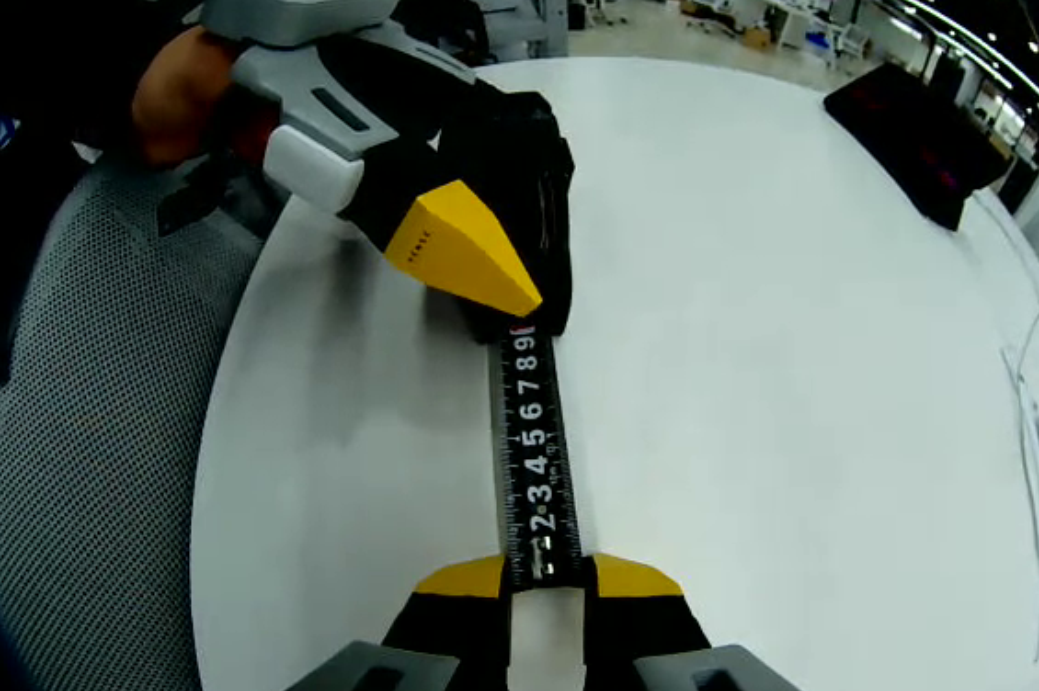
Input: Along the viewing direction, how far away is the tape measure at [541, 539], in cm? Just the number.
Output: 10.7
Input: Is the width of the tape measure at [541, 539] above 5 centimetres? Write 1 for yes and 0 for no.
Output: 0
